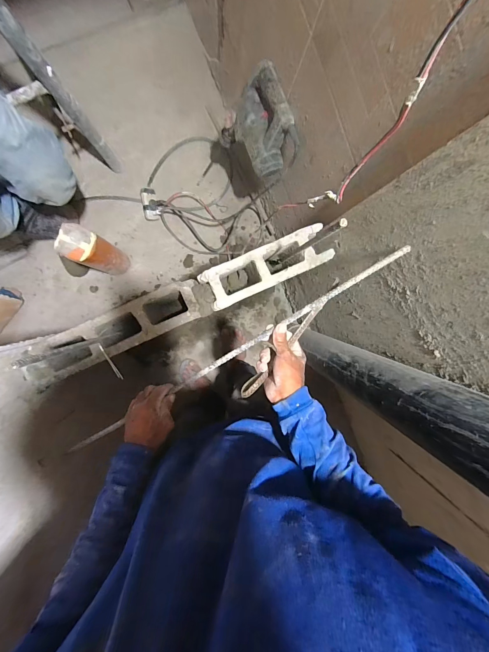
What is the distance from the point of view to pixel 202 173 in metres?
1.249

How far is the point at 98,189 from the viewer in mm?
1240

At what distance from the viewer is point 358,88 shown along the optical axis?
0.485 metres

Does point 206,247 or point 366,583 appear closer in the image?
point 366,583

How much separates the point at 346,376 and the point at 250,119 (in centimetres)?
71.2

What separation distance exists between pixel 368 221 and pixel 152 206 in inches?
37.37

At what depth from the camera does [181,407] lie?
3.337ft

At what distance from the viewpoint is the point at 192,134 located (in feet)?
4.070

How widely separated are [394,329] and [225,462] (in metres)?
0.418

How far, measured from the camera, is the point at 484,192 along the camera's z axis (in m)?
0.320

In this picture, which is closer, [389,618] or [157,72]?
[389,618]

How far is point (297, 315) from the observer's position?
49.8 centimetres

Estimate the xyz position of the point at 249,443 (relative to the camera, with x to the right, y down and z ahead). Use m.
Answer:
(0.009, 0.202, 0.507)

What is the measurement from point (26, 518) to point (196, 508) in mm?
381

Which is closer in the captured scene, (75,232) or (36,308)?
(75,232)

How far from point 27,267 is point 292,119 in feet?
3.943

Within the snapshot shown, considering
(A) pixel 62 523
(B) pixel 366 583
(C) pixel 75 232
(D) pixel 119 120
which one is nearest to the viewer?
(B) pixel 366 583

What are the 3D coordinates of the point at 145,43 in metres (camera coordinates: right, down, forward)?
(-0.407, -1.165, 1.212)

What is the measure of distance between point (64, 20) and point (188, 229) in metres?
0.866

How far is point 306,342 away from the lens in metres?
0.966

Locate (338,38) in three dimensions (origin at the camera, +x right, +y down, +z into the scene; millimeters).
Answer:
(155, -476, 487)

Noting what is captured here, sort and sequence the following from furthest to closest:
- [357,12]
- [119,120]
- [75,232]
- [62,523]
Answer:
[119,120], [75,232], [62,523], [357,12]

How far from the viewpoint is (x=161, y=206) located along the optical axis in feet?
3.963
